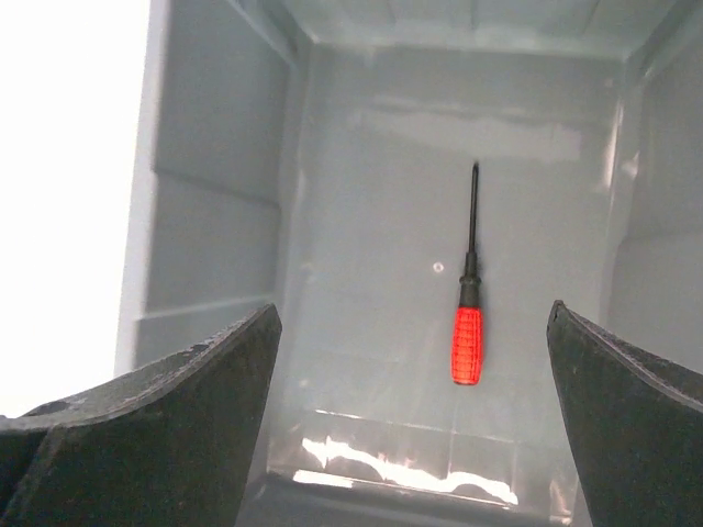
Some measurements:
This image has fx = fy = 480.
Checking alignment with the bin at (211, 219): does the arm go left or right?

left

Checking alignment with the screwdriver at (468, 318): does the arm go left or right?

right

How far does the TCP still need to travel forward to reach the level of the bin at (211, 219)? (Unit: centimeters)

11.6

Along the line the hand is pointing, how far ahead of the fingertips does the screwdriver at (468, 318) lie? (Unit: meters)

0.108

